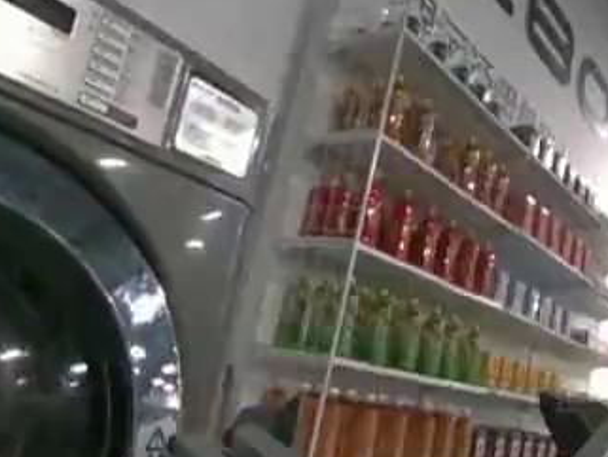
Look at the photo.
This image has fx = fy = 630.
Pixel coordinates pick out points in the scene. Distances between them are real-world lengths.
the spot at (27, 118) to the spot at (199, 353) dist: 0.31 metres
farther of the spot at (427, 256) and the spot at (23, 148): The spot at (427, 256)
range to the spot at (199, 353): 0.75 metres
nearer of the spot at (27, 118) and the spot at (444, 361): The spot at (27, 118)
camera depth of the spot at (336, 224): 1.94 metres
the spot at (516, 160) depth estimate: 2.49 metres
3D distance between the spot at (516, 160) and the spot at (336, 224): 0.98 metres
point-to-point distance the spot at (23, 148)–the spot at (427, 256): 1.71 metres
